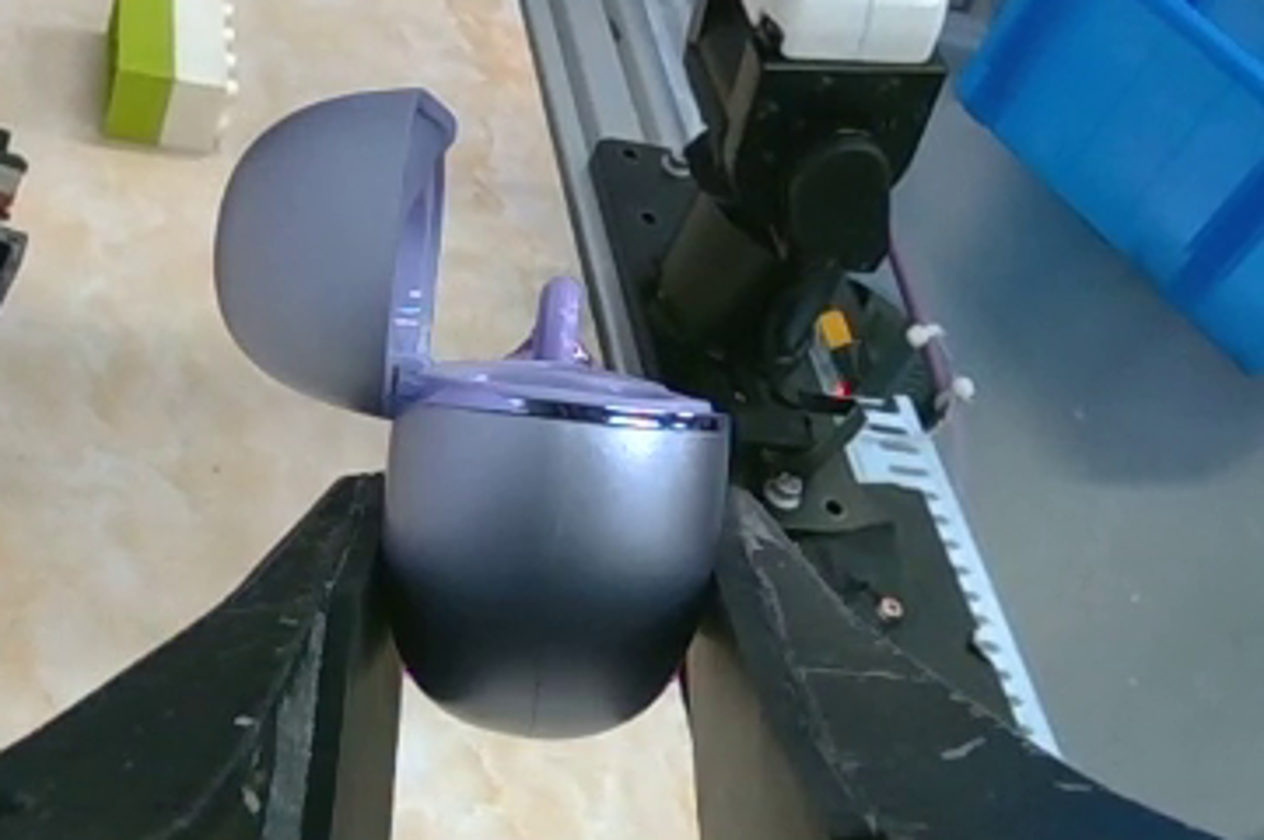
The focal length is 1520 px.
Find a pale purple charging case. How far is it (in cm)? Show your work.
Pixel: (544, 579)
Opposite edges: (334, 99), (650, 700)
Apparent size = sqrt((650 - 334)**2 + (700 - 99)**2) = 679 px
Physical size ~ 5.3 cm
Distance from the camera = focal length * physical size / apparent size = 1520 * 5.3 / 679 = 11.9 cm
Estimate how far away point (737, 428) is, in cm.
53.2
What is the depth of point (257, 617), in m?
0.106
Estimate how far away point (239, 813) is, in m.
0.072
